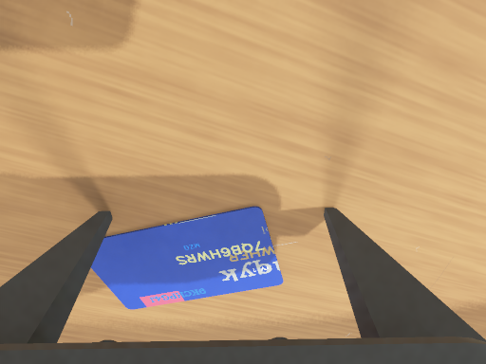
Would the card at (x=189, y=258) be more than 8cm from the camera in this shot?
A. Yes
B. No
A
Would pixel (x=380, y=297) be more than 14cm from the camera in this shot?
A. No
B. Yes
A
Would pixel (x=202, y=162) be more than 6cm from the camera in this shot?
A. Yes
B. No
A
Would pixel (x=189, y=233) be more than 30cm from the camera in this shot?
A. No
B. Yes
A
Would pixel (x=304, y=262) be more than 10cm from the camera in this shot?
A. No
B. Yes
B
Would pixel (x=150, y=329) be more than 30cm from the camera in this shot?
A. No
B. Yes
A
